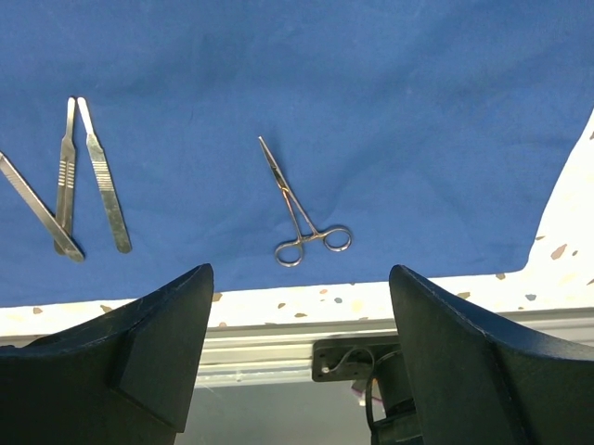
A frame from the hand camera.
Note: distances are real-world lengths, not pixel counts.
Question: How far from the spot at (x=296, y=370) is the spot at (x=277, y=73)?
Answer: 331 millimeters.

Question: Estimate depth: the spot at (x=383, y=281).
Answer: 337 millimeters.

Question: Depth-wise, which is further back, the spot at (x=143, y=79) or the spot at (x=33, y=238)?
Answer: The spot at (x=33, y=238).

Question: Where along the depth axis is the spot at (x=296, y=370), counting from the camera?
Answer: 425 millimeters.

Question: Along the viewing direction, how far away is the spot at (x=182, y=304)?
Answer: 110 millimeters.

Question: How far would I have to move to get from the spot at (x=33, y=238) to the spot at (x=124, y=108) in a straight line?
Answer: 138 millimeters.

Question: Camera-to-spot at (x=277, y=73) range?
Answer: 217 millimeters.

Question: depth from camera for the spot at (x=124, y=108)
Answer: 223 millimeters.

